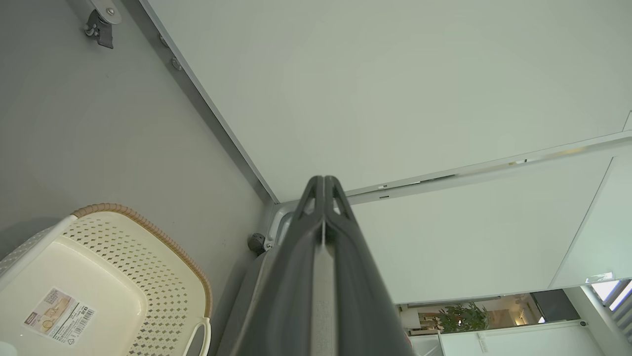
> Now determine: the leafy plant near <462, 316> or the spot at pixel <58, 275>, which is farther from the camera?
leafy plant near <462, 316>
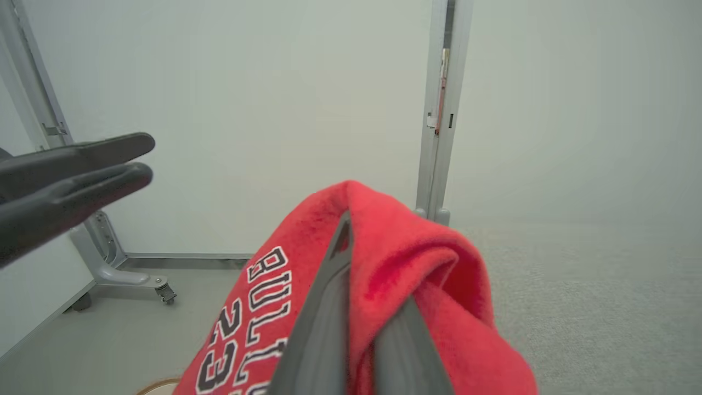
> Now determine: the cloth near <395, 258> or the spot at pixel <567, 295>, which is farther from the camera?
spot at pixel <567, 295>
